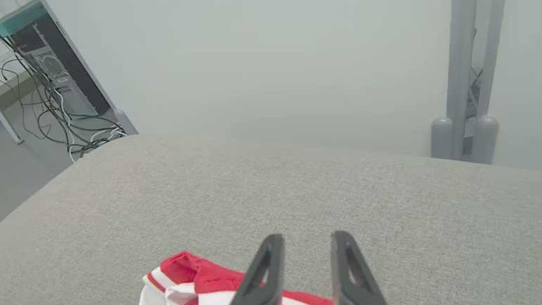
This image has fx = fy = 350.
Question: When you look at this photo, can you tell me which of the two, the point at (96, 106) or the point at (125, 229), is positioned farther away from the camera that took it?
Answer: point at (96, 106)

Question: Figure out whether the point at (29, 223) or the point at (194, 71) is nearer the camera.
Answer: point at (29, 223)

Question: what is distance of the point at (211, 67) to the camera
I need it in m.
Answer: 0.839

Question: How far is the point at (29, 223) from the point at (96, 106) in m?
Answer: 1.058

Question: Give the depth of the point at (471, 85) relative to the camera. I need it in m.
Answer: 0.597

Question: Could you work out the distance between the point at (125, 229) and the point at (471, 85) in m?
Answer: 0.591

